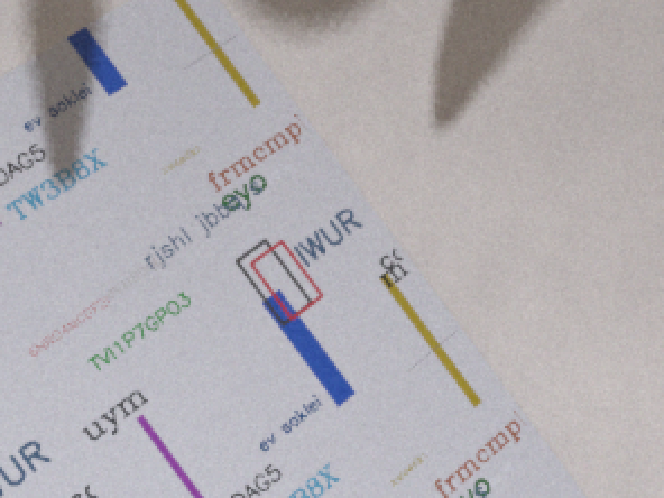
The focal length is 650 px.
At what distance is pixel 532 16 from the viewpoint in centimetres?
27.7

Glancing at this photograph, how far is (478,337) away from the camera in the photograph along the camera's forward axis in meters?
0.24

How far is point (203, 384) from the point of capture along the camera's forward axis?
0.21 meters

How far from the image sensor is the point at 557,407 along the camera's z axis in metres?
0.25

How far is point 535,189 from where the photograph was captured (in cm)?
26.2

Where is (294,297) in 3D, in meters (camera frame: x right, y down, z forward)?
(-0.014, 0.018, 0.223)

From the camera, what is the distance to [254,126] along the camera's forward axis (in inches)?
9.05

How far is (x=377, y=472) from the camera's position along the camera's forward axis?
220mm

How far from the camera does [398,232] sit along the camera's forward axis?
0.24 meters

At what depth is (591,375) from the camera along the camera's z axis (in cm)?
25.5
